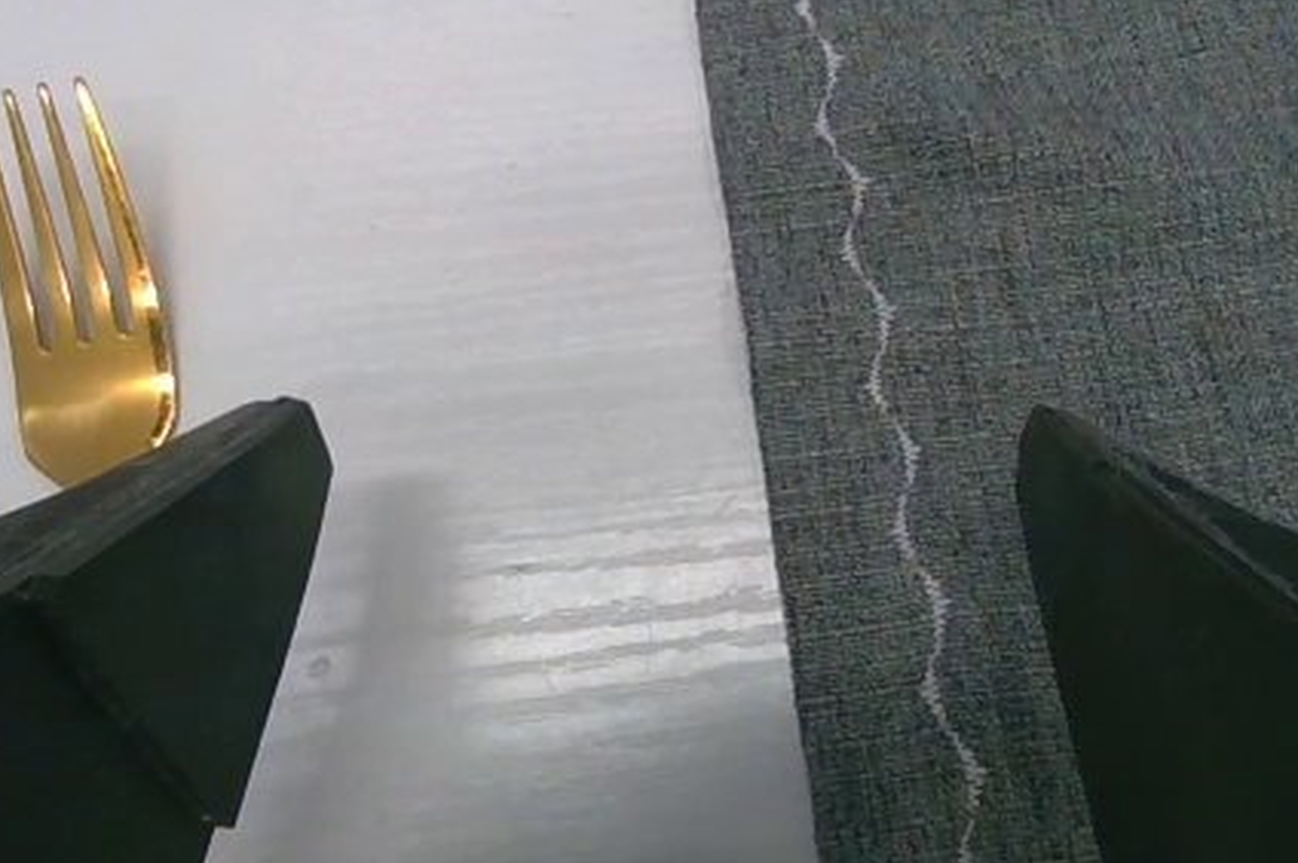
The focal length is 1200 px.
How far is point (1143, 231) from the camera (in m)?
0.189
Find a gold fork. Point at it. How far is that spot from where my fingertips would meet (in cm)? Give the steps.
Where the fingertips would meet: at (664, 423), depth ≈ 15.0 cm
Gold fork: at (93, 365), depth ≈ 18.1 cm
Forward = object depth - fingertip depth = 18.1 - 15.0 = 3.1 cm
Right of the fingertips ≈ -8.8 cm
Down from the fingertips ≈ -0.5 cm
Total distance = √(forward² + right² + down²) = √(3.1² + (-8.8)² + (-0.5)²) = 9.3 cm
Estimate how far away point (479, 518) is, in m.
0.175
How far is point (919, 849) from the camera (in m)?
0.158
